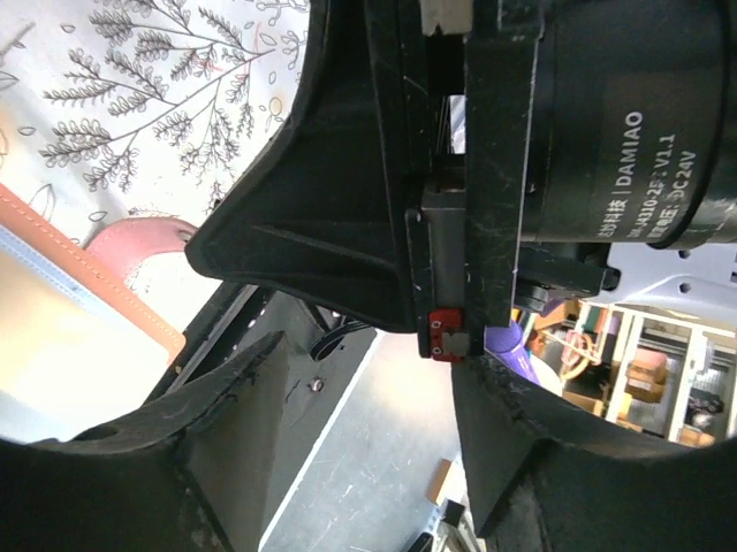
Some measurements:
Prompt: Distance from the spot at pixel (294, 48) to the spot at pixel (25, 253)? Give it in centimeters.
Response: Around 16.3 centimeters.

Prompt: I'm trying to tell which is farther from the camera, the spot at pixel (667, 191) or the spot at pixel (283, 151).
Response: The spot at pixel (283, 151).

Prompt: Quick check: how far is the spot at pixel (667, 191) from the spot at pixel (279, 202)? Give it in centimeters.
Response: Around 9.0 centimeters.

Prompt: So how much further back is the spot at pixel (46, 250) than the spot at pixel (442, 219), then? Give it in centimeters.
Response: Around 7.1 centimeters.

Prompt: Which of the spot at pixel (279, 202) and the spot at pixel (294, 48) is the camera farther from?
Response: The spot at pixel (294, 48).

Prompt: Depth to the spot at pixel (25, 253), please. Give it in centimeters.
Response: Around 16.3 centimeters.

